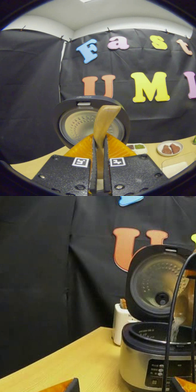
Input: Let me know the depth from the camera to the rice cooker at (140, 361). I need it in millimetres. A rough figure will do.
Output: about 332 millimeters
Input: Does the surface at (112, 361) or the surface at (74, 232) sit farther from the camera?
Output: the surface at (74, 232)
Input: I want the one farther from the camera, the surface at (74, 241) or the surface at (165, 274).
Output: the surface at (74, 241)
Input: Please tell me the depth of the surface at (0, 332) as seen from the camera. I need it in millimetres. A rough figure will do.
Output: about 799 millimeters
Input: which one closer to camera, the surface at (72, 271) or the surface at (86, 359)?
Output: the surface at (86, 359)
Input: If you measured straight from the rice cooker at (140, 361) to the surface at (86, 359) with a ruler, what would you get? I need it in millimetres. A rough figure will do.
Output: about 255 millimeters
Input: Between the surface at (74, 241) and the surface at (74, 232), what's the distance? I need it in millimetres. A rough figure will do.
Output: about 69 millimeters
